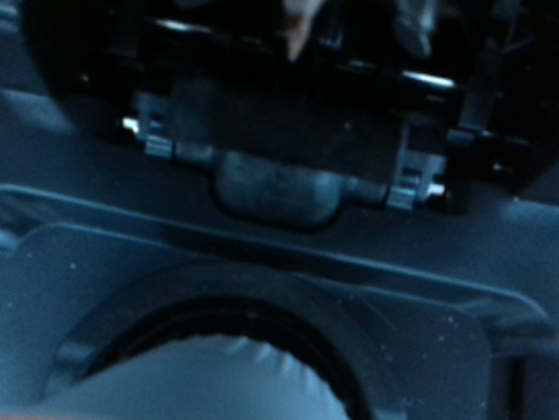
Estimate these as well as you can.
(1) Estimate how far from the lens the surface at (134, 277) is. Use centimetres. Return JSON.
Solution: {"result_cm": 11.2}
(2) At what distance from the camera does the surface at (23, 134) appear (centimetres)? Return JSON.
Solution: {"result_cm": 10.9}
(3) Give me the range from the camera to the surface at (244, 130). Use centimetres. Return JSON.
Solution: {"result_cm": 7.9}
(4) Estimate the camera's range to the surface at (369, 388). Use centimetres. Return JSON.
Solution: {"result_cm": 9.9}
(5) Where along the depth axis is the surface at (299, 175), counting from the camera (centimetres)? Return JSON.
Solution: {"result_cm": 10.3}
